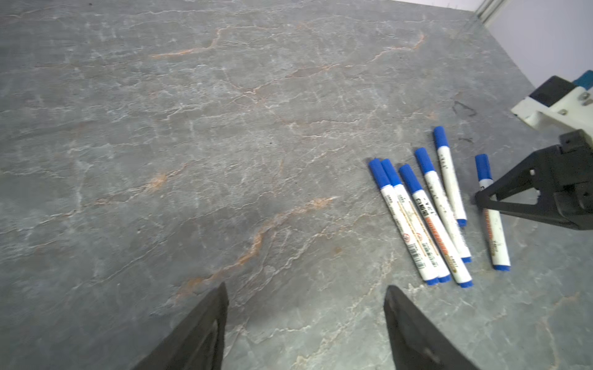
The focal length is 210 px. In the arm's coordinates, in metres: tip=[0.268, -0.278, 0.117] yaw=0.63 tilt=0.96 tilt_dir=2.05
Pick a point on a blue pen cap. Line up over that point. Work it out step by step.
Blue pen cap: at (482, 165)
Going straight down, the gripper lands at: (273, 301)
Error right in the image ~ 0.280 m
Error up in the image ~ 0.152 m
Image right, in the arm's axes = (cos(yaw), sin(yaw)) = (cos(0.63), sin(0.63)) = (0.808, 0.589)
Image up, in the arm's axes = (-sin(yaw), cos(yaw)) = (-0.589, 0.808)
Move = error right * image right + error up * image up = 0.280 * (0.808, 0.589) + 0.152 * (-0.589, 0.808) = (0.137, 0.288) m
Target = tip + move = (0.268, -0.278) + (0.137, 0.288) = (0.405, 0.010) m
Distance to move = sqrt(0.137**2 + 0.288**2) = 0.319 m
Lined up already (within 0.02 m)? 0.319 >= 0.02, so no
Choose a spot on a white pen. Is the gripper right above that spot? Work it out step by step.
White pen: at (431, 176)
Going straight down, the gripper lands at: (273, 301)
Error right in the image ~ 0.191 m
Error up in the image ~ 0.128 m
Image right, in the arm's axes = (cos(yaw), sin(yaw)) = (cos(0.63), sin(0.63)) = (0.808, 0.589)
Image up, in the arm's axes = (-sin(yaw), cos(yaw)) = (-0.589, 0.808)
Move = error right * image right + error up * image up = 0.191 * (0.808, 0.589) + 0.128 * (-0.589, 0.808) = (0.079, 0.216) m
Target = tip + move = (0.268, -0.278) + (0.079, 0.216) = (0.347, -0.062) m
Distance to move = sqrt(0.079**2 + 0.216**2) = 0.230 m
Lined up (within 0.02 m)? 0.230 >= 0.02, so no
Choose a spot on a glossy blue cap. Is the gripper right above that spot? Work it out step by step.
Glossy blue cap: at (406, 172)
Going straight down, the gripper lands at: (273, 301)
Error right in the image ~ 0.157 m
Error up in the image ~ 0.131 m
Image right, in the arm's axes = (cos(yaw), sin(yaw)) = (cos(0.63), sin(0.63)) = (0.808, 0.589)
Image up, in the arm's axes = (-sin(yaw), cos(yaw)) = (-0.589, 0.808)
Move = error right * image right + error up * image up = 0.157 * (0.808, 0.589) + 0.131 * (-0.589, 0.808) = (0.050, 0.198) m
Target = tip + move = (0.268, -0.278) + (0.050, 0.198) = (0.318, -0.080) m
Distance to move = sqrt(0.050**2 + 0.198**2) = 0.204 m
Lined up (within 0.02 m)? 0.204 >= 0.02, so no
